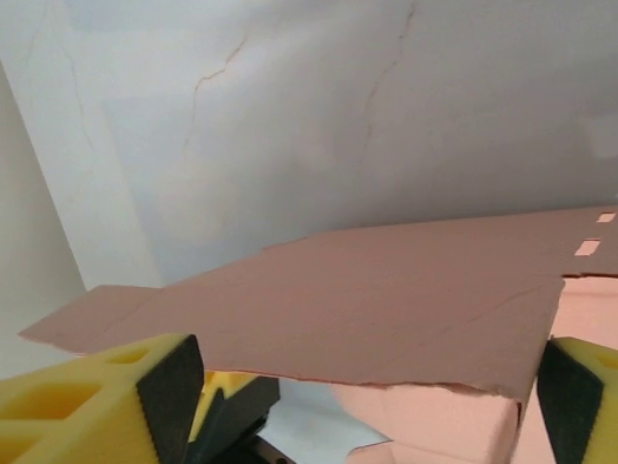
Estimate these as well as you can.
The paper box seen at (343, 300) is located 4.9cm from the end effector's fingertips.
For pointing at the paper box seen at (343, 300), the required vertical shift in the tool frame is down.
